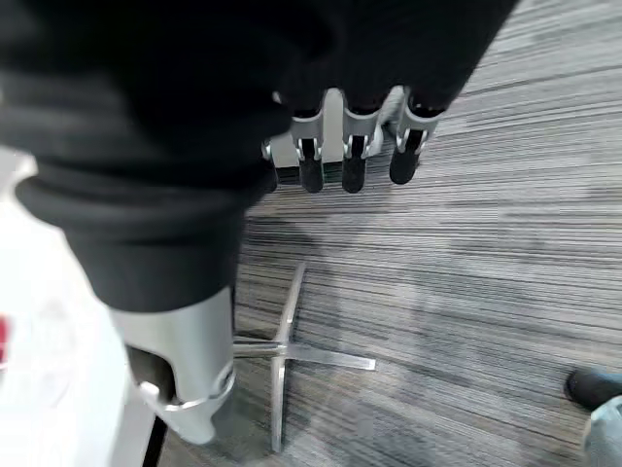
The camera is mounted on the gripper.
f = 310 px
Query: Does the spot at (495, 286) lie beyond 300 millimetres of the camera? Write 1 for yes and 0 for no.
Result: 1
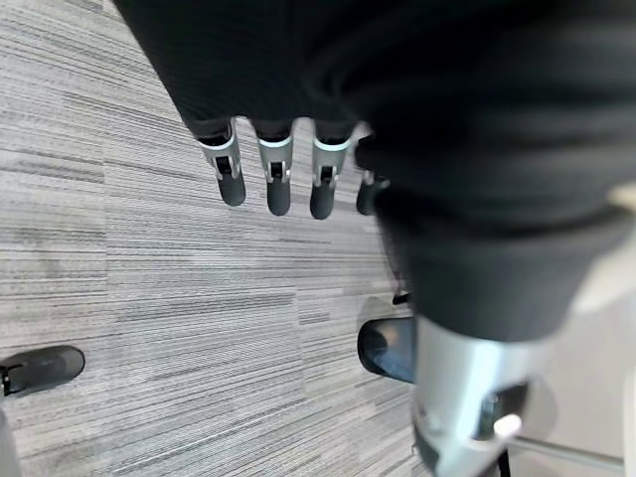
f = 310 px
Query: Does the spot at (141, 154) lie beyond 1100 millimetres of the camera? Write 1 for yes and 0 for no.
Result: 0
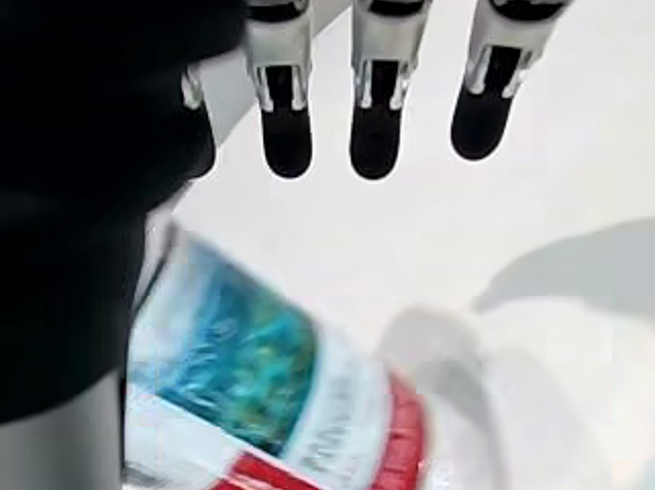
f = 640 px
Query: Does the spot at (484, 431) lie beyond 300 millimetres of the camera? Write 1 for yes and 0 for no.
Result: 0
